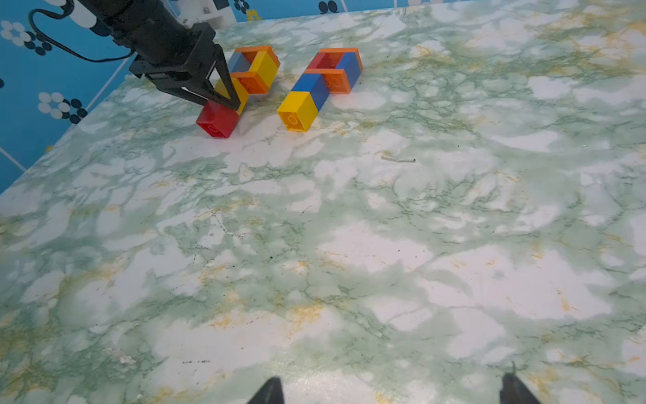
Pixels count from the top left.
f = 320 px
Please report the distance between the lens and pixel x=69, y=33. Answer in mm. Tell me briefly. Maybe 717 mm.
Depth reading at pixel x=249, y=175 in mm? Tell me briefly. The depth is 426 mm.
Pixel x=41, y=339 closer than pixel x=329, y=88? yes
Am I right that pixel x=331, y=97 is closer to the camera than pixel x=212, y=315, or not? no
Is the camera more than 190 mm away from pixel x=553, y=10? yes
